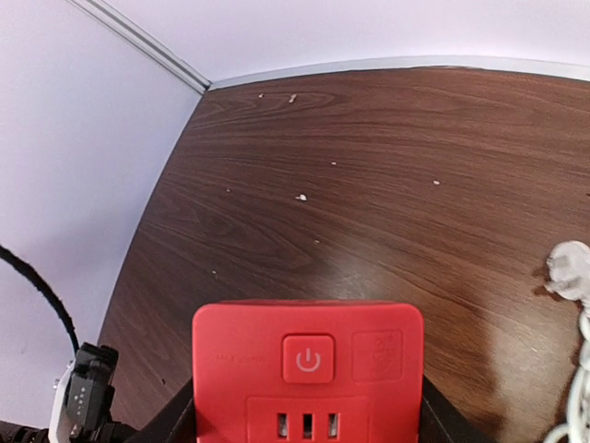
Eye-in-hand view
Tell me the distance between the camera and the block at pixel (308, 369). 7.0 centimetres, roughly.
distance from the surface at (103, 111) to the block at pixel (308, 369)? approx 61.7 centimetres
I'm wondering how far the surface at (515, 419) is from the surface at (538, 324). Roughly 6.8 centimetres in a straight line.
